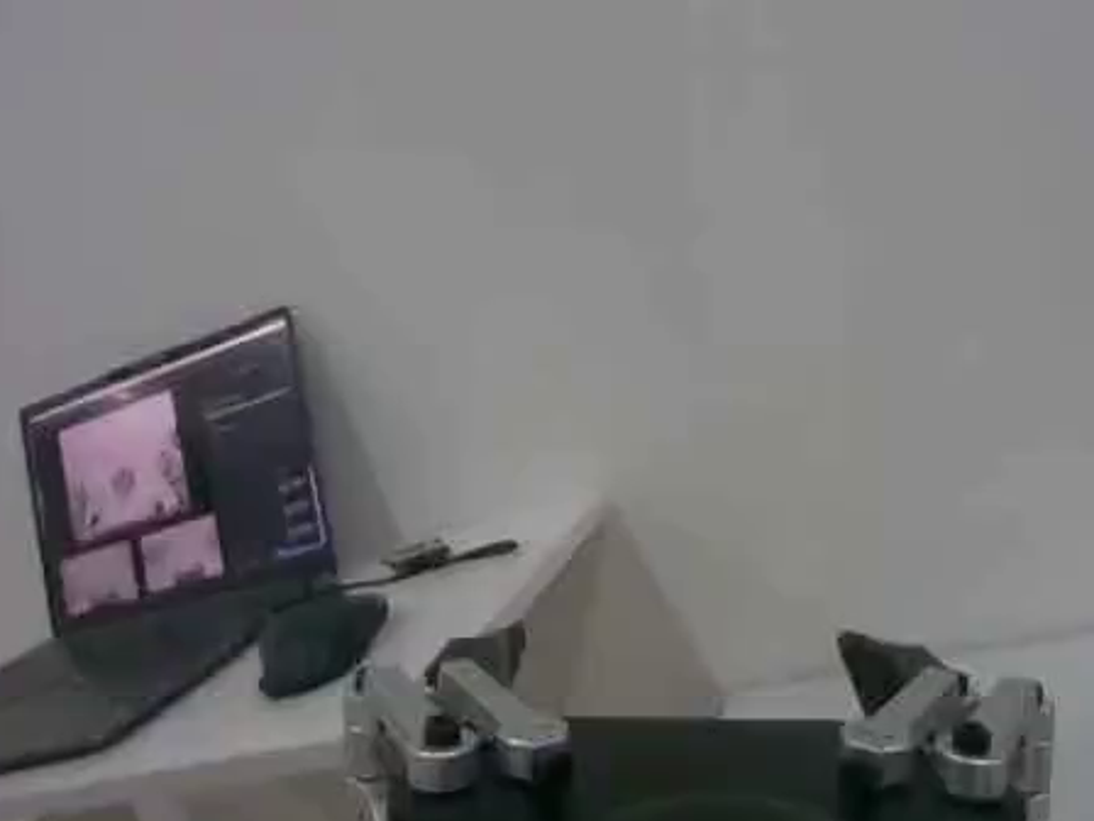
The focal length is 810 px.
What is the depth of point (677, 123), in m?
0.63
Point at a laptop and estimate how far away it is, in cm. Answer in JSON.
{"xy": [186, 543], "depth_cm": 78.6}
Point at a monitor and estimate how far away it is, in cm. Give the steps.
Pixel: (169, 450)
Edges: (149, 359), (197, 591)
Apparent size = √((197 − 149)² + (591 − 359)²) = 237 px
True size ≈ 24.0 cm
Depth = focal length × true size ÷ apparent size = 810 × 24.0 ÷ 237 = 82.0 cm
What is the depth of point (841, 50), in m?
0.59
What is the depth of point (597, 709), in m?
0.78
